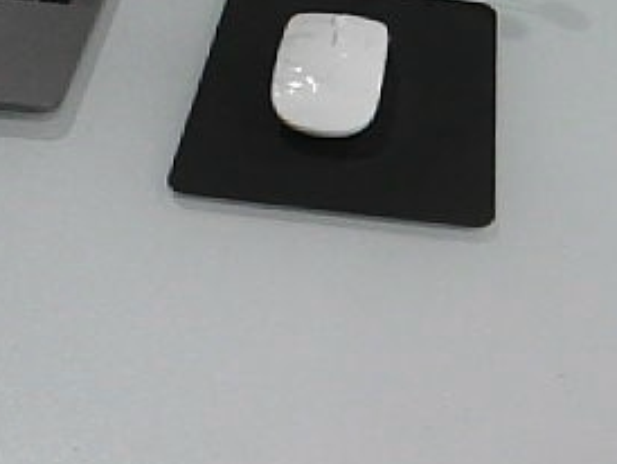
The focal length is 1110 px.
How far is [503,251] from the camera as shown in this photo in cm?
53.8

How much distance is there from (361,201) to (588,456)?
177mm

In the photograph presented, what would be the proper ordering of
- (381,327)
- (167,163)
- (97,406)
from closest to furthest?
(97,406) → (381,327) → (167,163)

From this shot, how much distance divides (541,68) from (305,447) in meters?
0.31

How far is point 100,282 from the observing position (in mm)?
514

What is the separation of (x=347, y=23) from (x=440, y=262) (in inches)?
6.78

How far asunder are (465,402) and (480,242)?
102 mm

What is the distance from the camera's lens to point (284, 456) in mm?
448

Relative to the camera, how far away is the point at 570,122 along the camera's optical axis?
0.62m

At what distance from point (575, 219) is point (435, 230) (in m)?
0.07

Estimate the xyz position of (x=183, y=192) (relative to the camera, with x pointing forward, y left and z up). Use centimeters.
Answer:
(55.6, 6.0, 1.9)

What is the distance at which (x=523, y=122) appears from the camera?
61.4 cm

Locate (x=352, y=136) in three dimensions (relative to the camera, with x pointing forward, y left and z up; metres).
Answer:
(0.594, -0.024, 0.051)

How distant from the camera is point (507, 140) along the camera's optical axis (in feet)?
1.97

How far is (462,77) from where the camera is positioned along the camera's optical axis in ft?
2.10

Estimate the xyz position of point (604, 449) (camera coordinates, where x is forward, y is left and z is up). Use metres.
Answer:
(0.454, -0.124, -0.092)

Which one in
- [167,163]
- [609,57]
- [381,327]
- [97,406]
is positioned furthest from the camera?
[609,57]

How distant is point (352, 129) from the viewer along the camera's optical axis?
57.6 cm

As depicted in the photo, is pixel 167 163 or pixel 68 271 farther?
pixel 167 163

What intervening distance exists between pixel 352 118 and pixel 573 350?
17.2cm

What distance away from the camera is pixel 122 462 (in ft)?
1.46

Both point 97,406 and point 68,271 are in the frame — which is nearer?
point 97,406
